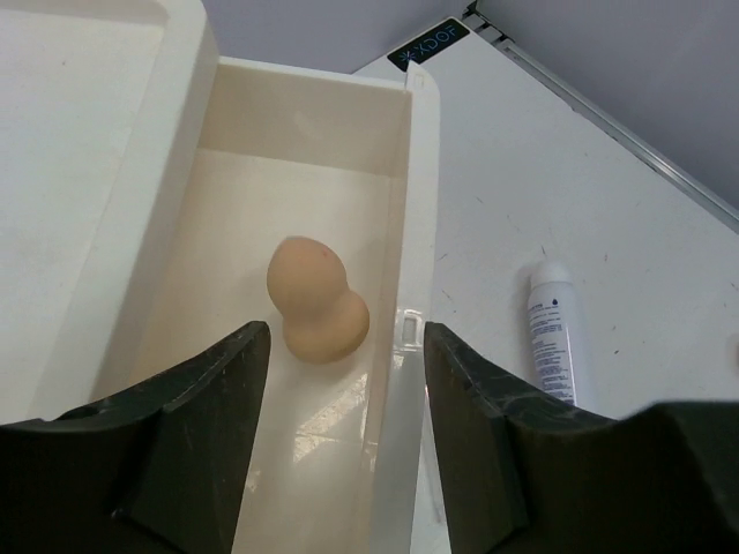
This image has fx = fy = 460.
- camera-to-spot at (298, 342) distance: 186 mm.
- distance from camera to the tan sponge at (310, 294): 177 mm.
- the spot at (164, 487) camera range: 74 mm.
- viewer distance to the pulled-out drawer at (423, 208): 184 mm.
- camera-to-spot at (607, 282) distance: 421 mm.
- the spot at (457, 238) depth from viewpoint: 435 mm.
